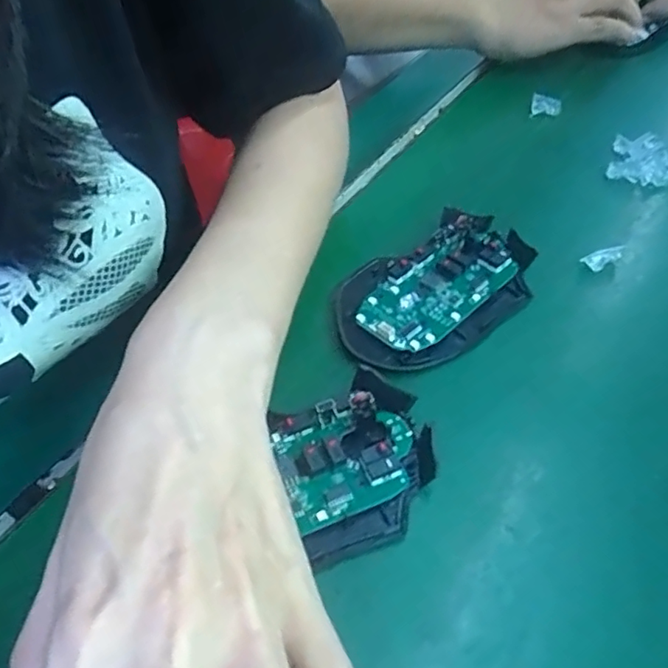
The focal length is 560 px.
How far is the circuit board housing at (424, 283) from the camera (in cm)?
28.8
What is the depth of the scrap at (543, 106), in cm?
40.9
